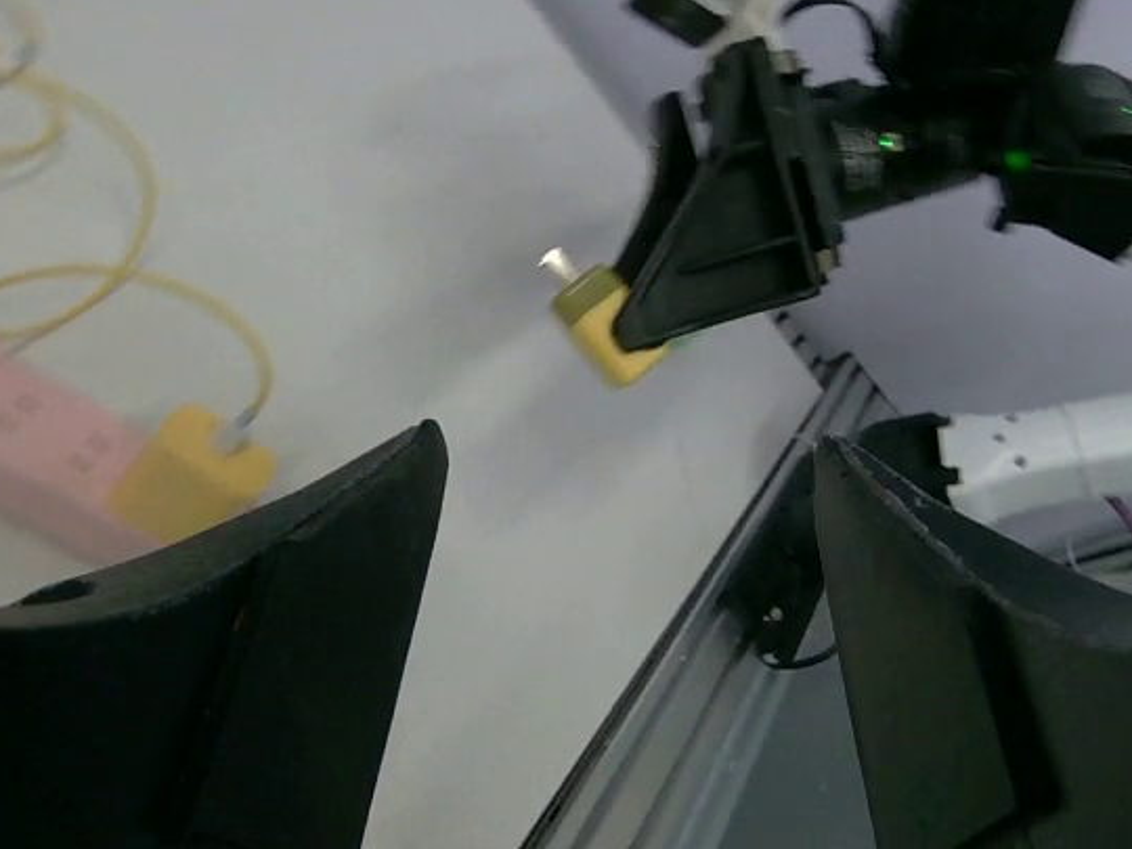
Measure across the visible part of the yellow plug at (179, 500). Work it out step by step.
True size ≈ 4.6 cm
Edge pixels: (152, 537), (223, 444)
Size in pixels = sqrt((223 - 152)^2 + (537 - 444)^2) = 117 px
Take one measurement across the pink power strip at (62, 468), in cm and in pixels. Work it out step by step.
True size ≈ 5.1 cm
Edge pixels: (32, 529), (96, 404)
Size in pixels = sqrt((96 - 32)^2 + (529 - 404)^2) = 140 px
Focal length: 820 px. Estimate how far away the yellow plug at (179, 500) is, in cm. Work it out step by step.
Depth = focal length * true size / size in pixels = 820 * 4.6 / 117 = 32.2 cm
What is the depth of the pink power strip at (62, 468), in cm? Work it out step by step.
Depth = focal length * true size / size in pixels = 820 * 5.1 / 140 = 29.9 cm
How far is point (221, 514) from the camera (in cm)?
30.5
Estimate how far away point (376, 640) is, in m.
0.116
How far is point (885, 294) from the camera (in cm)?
82.9
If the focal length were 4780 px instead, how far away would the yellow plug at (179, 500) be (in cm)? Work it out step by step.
Depth = focal length * true size / size in pixels = 4780 * 4.6 / 117 = 187.9 cm
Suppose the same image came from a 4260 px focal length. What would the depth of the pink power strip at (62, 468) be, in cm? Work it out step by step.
Depth = focal length * true size / size in pixels = 4260 * 5.1 / 140 = 155.2 cm
